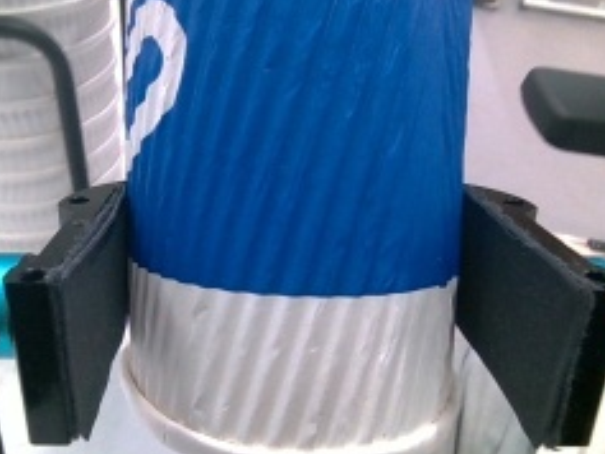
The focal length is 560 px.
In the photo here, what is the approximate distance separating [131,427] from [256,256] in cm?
15.9

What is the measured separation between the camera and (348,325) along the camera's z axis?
70 mm

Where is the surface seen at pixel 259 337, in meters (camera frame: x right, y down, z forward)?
(-0.006, 0.014, 0.069)

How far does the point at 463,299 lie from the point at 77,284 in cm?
5.8

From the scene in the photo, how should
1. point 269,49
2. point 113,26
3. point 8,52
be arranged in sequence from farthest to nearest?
point 113,26 > point 8,52 > point 269,49

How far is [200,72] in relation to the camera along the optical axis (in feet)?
0.219

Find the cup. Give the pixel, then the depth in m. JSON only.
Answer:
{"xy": [299, 167], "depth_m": 0.067}

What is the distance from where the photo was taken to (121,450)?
0.192 metres

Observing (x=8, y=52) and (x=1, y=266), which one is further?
(x=8, y=52)

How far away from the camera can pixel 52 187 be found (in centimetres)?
19.4

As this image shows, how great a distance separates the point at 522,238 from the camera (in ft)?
0.248

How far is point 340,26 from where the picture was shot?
0.064 meters

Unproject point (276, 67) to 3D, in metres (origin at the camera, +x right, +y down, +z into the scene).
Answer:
(-0.003, -0.019, 0.065)

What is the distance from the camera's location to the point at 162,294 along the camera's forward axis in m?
0.074

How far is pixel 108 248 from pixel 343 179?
3.4cm

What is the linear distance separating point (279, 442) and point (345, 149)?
38mm

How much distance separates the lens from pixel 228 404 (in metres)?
0.071

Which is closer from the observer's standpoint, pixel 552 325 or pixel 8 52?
pixel 552 325
